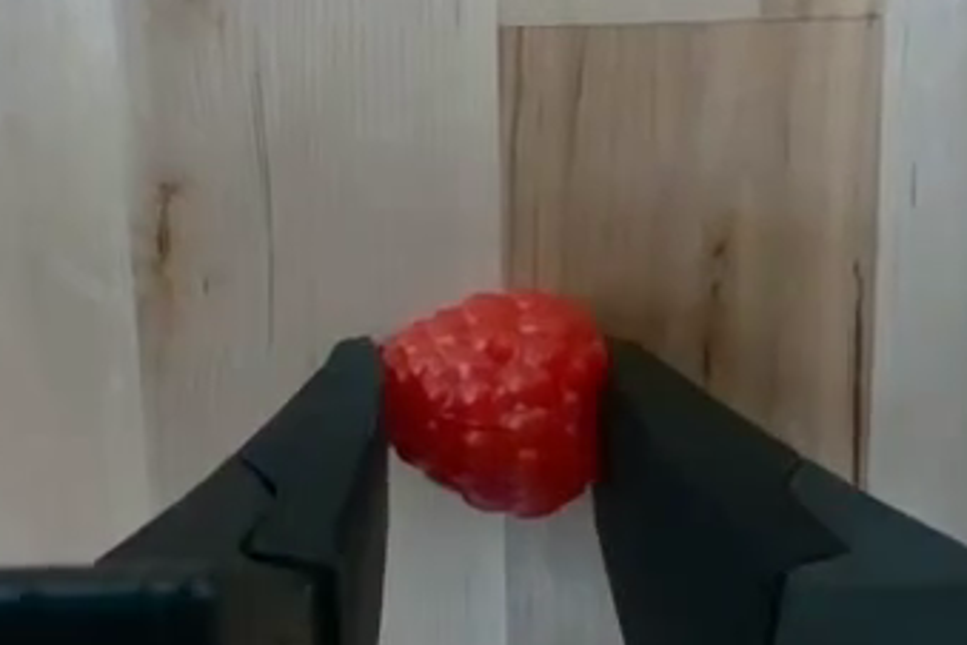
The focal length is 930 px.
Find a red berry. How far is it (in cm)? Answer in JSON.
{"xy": [494, 455], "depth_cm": 9.1}
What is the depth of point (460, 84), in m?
0.104
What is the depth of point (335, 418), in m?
0.082
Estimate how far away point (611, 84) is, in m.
0.104
